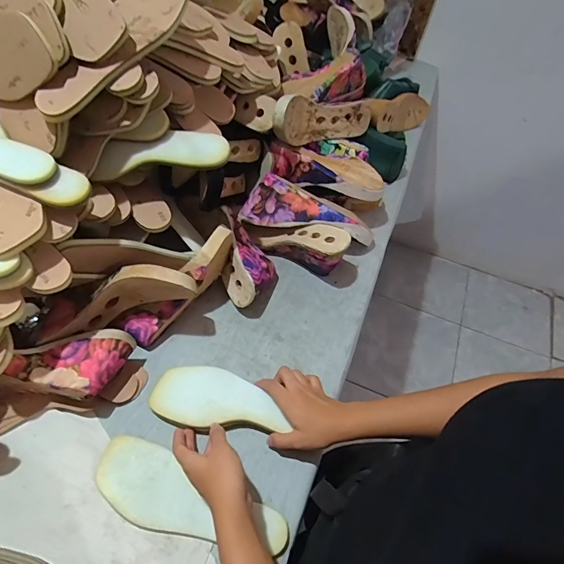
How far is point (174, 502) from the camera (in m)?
0.46
